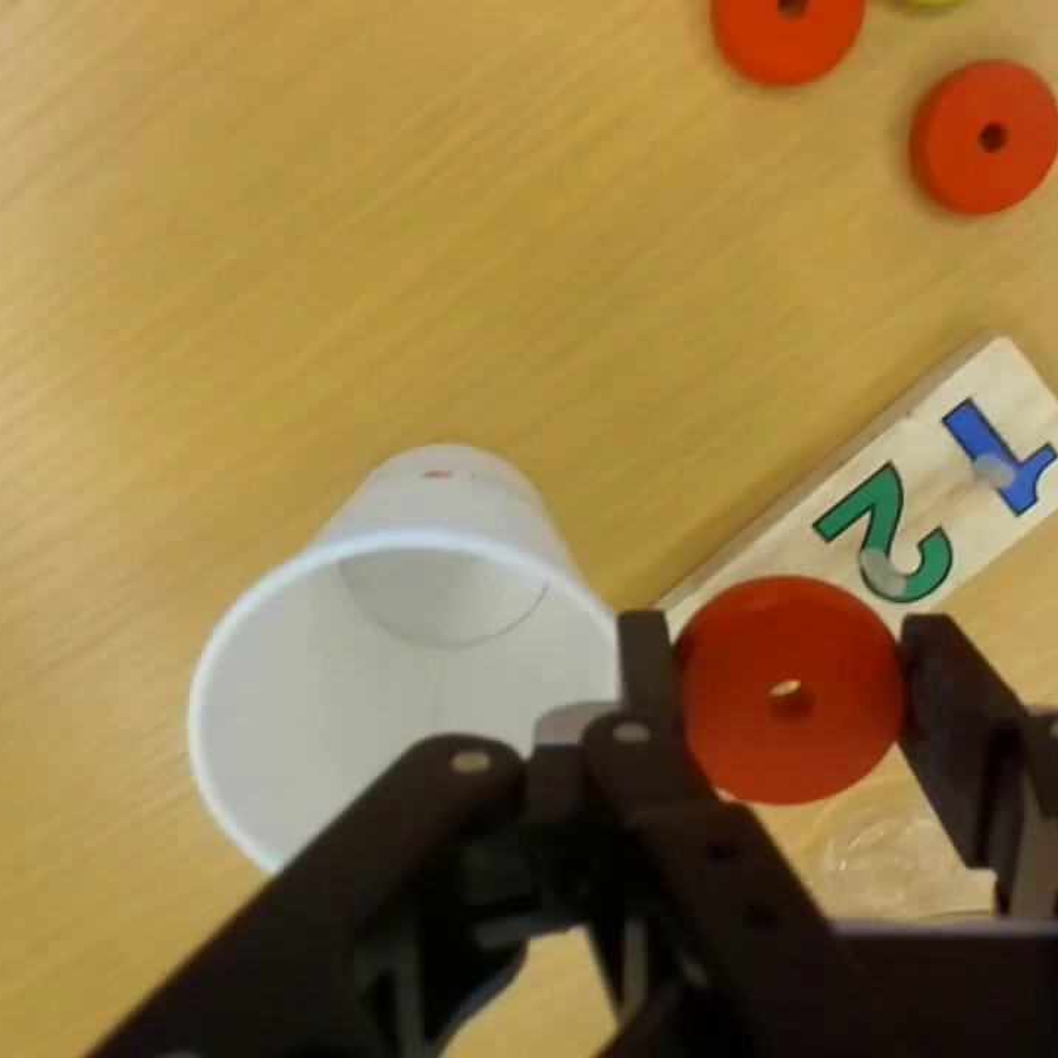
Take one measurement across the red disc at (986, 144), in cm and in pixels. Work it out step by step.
Physical span ~ 3.6 cm
Edge pixels: (986, 62), (986, 213)
Apparent span = 213 - 62 = 151 px
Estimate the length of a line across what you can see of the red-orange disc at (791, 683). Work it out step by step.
Physical span ~ 3.5 cm
Edge pixels: (775, 578), (809, 800)
Apparent span = sqrt((809 - 775)**2 + (800 - 578)**2) = 225 px
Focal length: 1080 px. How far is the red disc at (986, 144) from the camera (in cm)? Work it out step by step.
Depth = focal length * physical span / apparent span = 1080 * 3.6 / 151 = 25.7 cm
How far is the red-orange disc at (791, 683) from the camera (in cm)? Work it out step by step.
Depth = focal length * physical span / apparent span = 1080 * 3.5 / 225 = 16.8 cm
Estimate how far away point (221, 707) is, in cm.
22.6
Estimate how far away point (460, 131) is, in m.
0.270
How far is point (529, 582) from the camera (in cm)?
31.5
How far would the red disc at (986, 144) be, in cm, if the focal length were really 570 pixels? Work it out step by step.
Depth = focal length * physical span / apparent span = 570 * 3.6 / 151 = 13.6 cm
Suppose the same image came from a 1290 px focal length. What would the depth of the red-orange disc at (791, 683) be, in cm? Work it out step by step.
Depth = focal length * physical span / apparent span = 1290 * 3.5 / 225 = 20.1 cm
